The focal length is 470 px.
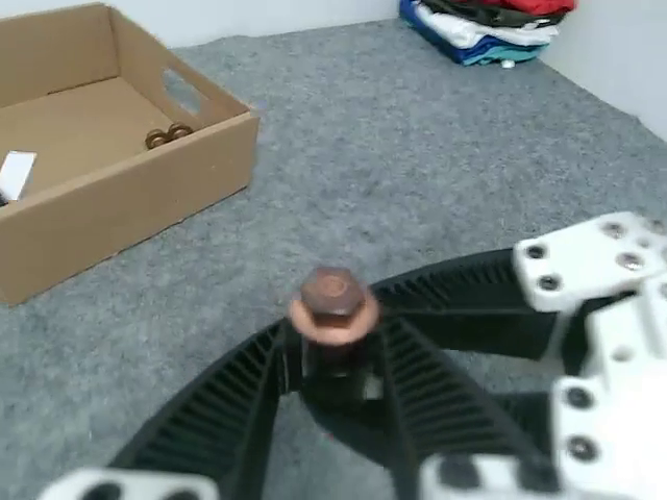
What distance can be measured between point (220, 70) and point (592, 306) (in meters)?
0.41

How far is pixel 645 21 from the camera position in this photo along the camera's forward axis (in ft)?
1.78

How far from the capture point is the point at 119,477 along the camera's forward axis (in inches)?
2.89

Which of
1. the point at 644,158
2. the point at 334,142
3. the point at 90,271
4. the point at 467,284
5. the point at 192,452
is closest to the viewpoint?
the point at 192,452

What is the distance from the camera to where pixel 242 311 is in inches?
11.54

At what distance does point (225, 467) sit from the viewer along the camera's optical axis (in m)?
0.08

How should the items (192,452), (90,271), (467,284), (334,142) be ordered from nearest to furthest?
(192,452) < (467,284) < (90,271) < (334,142)

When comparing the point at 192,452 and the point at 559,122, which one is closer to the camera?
the point at 192,452

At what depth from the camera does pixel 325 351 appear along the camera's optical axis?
11.6 centimetres

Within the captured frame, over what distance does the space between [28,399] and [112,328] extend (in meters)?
0.05

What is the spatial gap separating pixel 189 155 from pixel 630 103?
56.7 cm

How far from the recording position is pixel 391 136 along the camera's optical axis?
0.44 meters

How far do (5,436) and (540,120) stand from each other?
535 mm

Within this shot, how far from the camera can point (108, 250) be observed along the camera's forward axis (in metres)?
0.29

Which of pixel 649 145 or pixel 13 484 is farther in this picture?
pixel 649 145

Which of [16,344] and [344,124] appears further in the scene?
[344,124]

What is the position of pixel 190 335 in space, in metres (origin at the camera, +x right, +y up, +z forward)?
(-0.083, -0.051, 0.276)

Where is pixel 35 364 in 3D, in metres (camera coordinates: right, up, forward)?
(-0.156, -0.060, 0.248)

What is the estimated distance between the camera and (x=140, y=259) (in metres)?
0.30

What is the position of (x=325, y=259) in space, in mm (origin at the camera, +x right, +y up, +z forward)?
(-4, -7, 333)

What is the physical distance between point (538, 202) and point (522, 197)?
15 millimetres

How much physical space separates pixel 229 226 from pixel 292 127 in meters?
0.13

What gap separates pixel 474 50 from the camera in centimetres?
56.0
